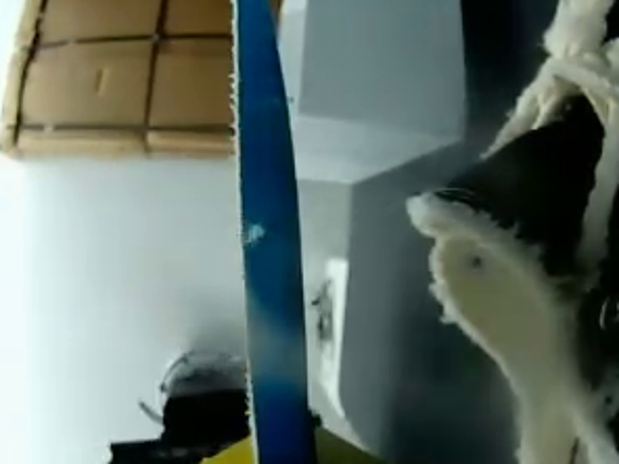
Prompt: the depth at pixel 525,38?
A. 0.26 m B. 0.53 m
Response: A. 0.26 m

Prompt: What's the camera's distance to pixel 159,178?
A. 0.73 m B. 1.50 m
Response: B. 1.50 m

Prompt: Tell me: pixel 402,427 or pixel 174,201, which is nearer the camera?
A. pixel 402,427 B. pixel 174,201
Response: A. pixel 402,427

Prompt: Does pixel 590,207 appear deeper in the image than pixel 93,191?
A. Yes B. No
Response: B. No

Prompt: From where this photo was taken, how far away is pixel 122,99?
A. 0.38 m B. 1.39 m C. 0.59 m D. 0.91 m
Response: B. 1.39 m

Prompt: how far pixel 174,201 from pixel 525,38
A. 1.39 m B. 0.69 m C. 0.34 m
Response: A. 1.39 m

